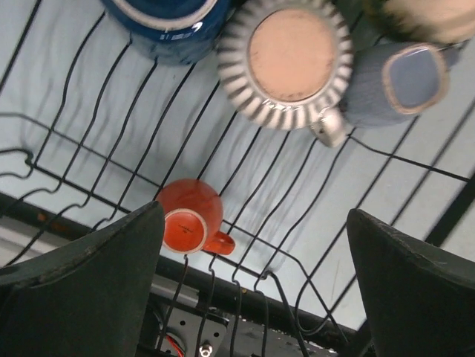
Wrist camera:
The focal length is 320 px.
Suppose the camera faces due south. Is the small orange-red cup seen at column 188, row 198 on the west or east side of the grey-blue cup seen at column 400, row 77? east
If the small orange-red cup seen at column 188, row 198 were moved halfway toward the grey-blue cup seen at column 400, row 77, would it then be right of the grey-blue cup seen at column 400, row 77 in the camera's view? no
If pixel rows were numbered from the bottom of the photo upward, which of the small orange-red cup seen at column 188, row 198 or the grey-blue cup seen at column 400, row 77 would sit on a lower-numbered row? the small orange-red cup
